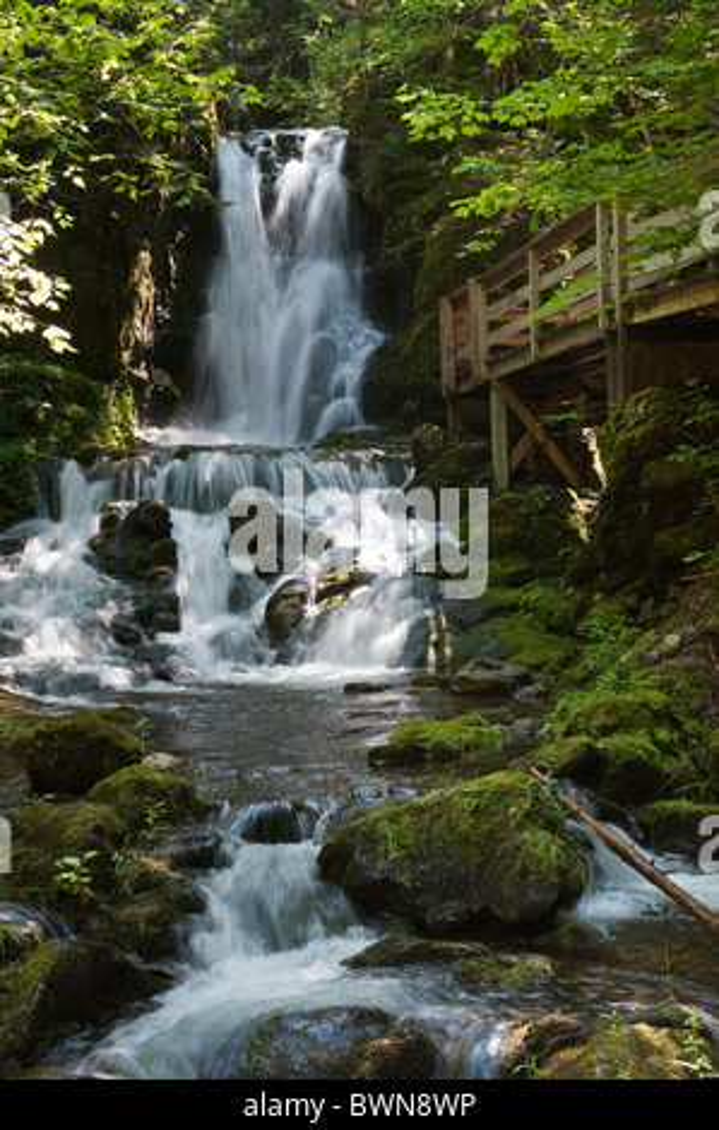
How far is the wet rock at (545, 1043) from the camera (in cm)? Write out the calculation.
Endpoints: (495, 1067), (587, 1028)
Actual size ≈ 36.2 cm
Size in the image = √((587 − 495)² + (1067 − 1028)²) = 100 px
Focal length ≈ 930 px
Depth = focal length × actual size / size in the image = 930 × 36.2 / 100 = 336.7 cm
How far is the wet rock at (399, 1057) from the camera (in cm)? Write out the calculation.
Endpoints: (351, 1061), (438, 1060)
Actual size ≈ 31.7 cm
Size in the image = √((438 − 351)² + (1061 − 1060)²) = 87 px
Depth = focal length × actual size / size in the image = 930 × 31.7 / 87 = 338.9 cm
